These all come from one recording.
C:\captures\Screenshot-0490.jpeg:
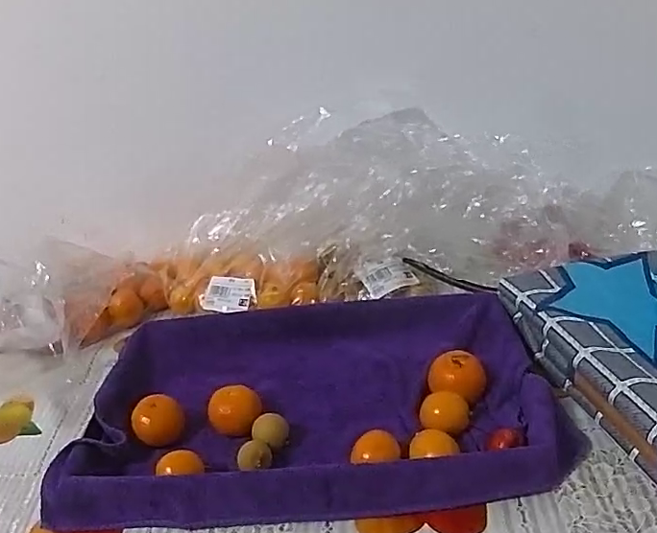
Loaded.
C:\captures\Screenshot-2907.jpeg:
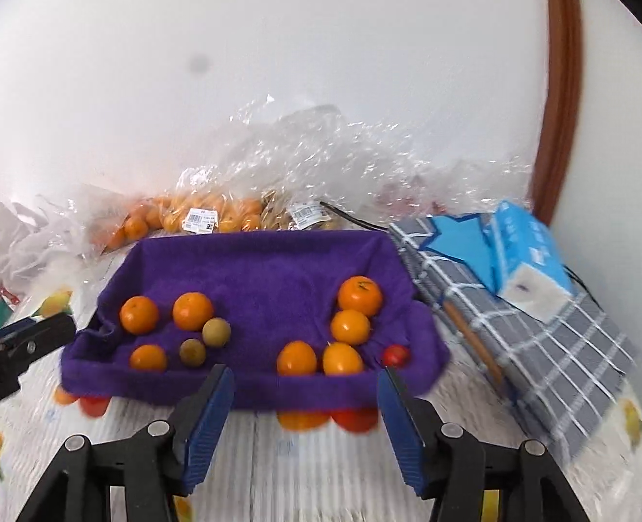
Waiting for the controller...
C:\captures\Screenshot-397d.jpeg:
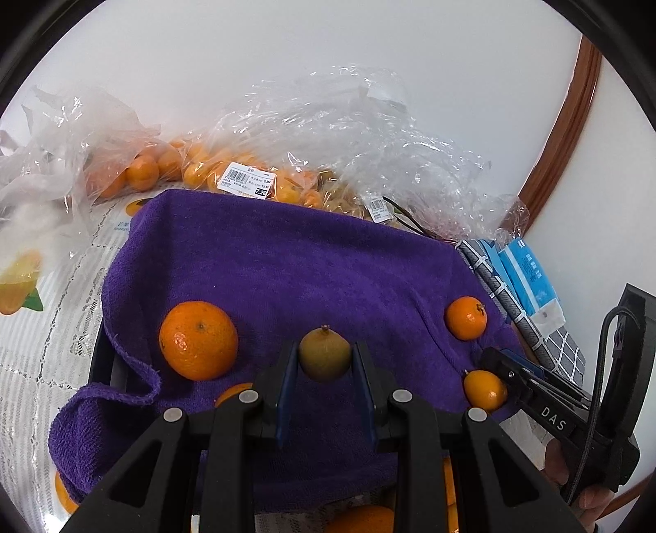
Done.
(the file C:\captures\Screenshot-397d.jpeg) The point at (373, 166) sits 31 cm from the camera.
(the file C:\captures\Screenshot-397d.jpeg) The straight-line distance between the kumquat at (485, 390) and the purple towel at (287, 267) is 19 cm.
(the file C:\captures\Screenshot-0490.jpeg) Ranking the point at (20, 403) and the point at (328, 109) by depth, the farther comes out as the point at (328, 109).
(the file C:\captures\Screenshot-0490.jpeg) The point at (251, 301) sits 58 cm from the camera.
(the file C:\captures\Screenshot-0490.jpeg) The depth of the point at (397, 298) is 51 cm.
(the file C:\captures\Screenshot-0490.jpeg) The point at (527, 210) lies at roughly 60 cm from the camera.
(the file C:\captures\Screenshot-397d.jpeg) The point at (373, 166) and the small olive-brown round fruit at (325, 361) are 29 cm apart.
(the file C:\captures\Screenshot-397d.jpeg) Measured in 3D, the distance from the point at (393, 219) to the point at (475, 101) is 32 cm.
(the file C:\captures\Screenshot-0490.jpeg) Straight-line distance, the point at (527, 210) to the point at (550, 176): 5 cm.
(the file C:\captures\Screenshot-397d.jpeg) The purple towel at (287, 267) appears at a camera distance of 20 cm.
